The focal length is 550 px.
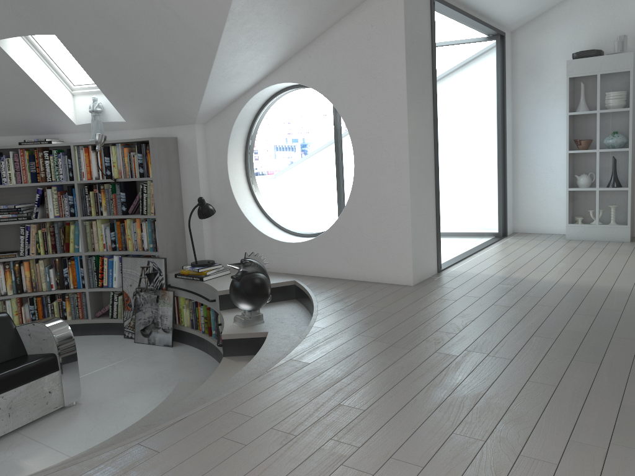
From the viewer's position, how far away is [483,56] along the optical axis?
27051mm

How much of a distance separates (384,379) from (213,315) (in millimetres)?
2675

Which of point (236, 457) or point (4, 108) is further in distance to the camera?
point (4, 108)

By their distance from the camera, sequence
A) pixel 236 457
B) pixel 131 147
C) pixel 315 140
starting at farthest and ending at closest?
1. pixel 315 140
2. pixel 131 147
3. pixel 236 457

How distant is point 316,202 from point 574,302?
21.5 metres

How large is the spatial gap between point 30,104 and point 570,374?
5347mm

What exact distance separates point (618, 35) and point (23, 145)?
6455 millimetres

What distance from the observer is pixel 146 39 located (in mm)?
4348

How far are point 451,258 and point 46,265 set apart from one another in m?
4.26

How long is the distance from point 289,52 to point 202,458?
3.60 m

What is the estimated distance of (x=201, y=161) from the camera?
558 centimetres

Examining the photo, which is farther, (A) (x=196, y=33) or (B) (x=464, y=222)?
(B) (x=464, y=222)

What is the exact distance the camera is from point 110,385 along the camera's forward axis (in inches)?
178

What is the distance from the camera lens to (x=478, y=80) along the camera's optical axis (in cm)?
2727

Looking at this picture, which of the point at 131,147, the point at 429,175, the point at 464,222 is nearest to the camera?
the point at 429,175

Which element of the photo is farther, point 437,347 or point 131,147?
point 131,147

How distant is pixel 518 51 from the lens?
6651mm

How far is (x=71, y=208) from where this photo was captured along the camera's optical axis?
580cm

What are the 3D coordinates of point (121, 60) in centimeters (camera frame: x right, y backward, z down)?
(-169, -474, -139)

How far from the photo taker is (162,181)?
217 inches

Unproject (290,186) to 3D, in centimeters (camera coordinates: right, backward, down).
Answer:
(-125, -2539, -163)

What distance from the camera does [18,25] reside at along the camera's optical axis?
15.1ft

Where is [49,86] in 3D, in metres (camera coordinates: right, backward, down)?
(-2.65, -5.44, -1.34)
